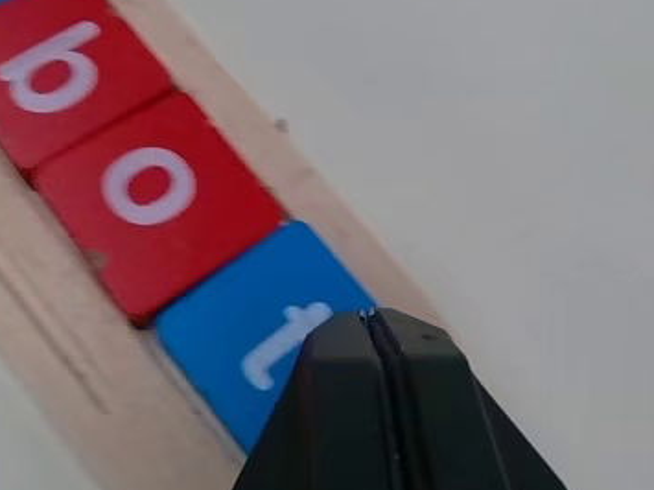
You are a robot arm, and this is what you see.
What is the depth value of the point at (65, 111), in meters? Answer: It's roughly 0.131 m from the lens.
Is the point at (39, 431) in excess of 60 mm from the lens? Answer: yes
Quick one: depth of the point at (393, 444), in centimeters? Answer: I'd say 6.7 cm.
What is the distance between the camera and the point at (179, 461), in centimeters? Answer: It's about 12.2 cm away.
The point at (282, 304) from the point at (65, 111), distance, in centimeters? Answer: Around 5.3 cm.
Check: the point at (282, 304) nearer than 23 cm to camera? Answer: yes
